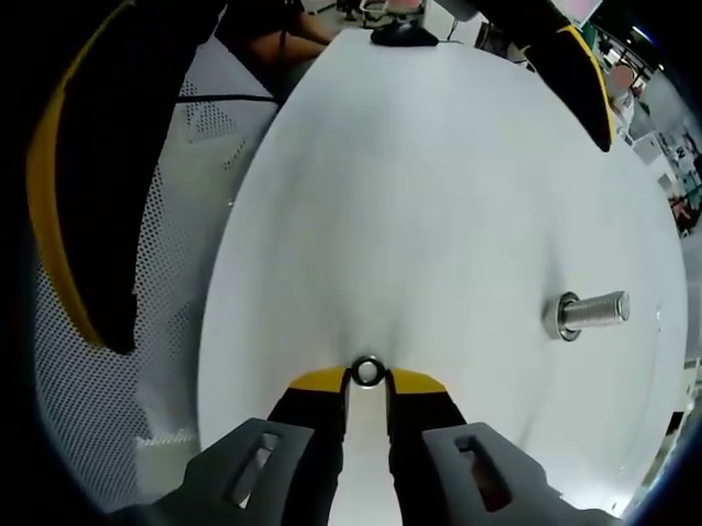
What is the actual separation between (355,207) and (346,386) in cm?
10.6

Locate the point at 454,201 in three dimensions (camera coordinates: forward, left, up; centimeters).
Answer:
(14.7, -6.6, 4.7)

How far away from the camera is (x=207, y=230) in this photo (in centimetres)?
14.7

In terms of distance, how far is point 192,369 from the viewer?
13.1cm

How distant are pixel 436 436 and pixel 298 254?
0.120 meters

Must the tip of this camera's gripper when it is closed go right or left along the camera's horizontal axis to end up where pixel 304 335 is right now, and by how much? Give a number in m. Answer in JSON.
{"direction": "left", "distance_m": 0.036}

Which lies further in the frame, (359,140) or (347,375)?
(359,140)

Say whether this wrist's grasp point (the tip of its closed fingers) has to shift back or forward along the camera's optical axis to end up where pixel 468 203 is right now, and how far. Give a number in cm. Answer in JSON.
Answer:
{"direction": "forward", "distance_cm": 2.1}

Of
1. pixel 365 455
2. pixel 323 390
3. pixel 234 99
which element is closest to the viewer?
pixel 323 390

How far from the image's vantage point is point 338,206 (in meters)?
0.147

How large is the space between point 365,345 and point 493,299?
84 mm

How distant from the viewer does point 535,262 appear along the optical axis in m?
0.135

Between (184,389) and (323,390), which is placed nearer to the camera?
(323,390)

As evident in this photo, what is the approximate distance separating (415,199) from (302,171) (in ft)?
0.273

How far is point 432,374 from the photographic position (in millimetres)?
119

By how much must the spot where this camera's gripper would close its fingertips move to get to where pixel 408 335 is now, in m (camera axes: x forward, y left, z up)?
(0.000, -0.024, 0.024)

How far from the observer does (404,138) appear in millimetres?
163

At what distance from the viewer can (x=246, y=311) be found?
0.131m

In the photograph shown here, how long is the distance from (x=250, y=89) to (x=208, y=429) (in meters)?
0.282

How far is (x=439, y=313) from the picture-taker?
0.421 ft

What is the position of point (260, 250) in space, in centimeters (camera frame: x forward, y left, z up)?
(14.1, 6.4, 1.2)

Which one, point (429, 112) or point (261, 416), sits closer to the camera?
point (261, 416)

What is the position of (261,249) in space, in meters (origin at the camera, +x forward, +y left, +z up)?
(0.141, 0.063, 0.012)

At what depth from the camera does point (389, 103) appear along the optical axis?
176 mm

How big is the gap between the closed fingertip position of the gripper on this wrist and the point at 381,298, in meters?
0.046

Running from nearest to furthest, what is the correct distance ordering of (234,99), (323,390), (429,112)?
1. (323,390)
2. (234,99)
3. (429,112)

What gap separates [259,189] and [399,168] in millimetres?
104
